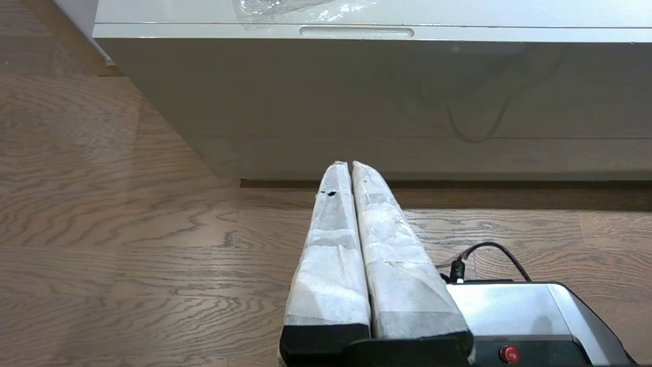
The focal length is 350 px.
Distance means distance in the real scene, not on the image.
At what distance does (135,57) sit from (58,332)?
852 millimetres

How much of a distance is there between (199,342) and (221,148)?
50.5cm

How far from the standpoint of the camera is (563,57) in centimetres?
40.5

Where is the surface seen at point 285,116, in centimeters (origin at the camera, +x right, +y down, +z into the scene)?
(-6.5, -10.6, 55.4)

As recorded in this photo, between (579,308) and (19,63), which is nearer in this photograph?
(579,308)

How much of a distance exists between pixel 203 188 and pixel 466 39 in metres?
0.79

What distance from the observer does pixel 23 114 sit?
1057 millimetres

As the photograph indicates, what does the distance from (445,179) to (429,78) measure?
0.54 m

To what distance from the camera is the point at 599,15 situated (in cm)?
38.9

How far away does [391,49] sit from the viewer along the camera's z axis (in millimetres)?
387

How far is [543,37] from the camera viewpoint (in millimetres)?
378

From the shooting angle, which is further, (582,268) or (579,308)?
(582,268)

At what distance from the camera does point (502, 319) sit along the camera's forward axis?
630mm

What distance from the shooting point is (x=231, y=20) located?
0.37 m

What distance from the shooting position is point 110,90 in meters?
1.07

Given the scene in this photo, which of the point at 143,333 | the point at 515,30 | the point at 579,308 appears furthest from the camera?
the point at 143,333

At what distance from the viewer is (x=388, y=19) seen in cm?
37.7

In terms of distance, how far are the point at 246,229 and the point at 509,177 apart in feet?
2.29

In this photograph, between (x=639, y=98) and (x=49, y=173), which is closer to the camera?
(x=639, y=98)

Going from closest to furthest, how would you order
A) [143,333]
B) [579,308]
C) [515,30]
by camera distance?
[515,30] < [579,308] < [143,333]

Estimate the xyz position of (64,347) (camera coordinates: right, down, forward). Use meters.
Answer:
(-0.664, 0.417, 0.857)

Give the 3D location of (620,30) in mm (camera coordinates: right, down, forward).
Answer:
(321, -167, 388)

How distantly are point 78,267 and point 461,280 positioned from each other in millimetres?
963
